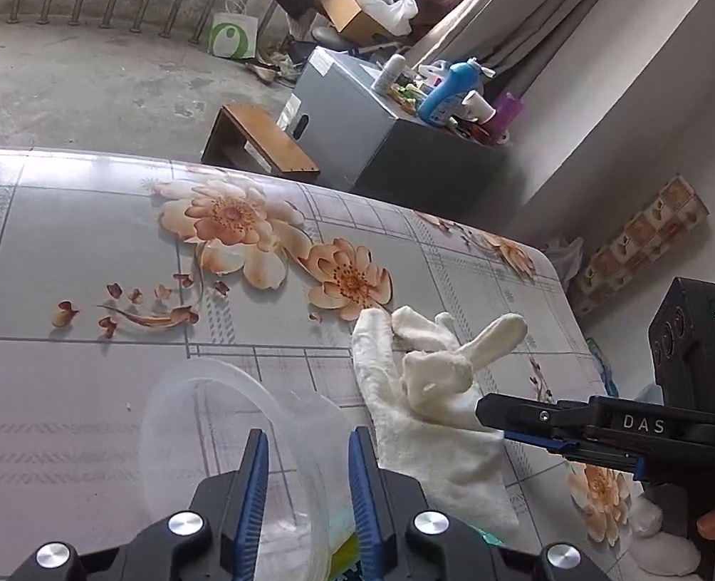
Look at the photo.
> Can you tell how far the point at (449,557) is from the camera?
~67 millimeters.
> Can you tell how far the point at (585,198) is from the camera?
~1435 millimeters.
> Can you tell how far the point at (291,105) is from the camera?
~1106 millimeters.
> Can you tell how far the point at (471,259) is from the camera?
~398 millimeters.
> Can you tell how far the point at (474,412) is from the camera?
~223 millimeters.
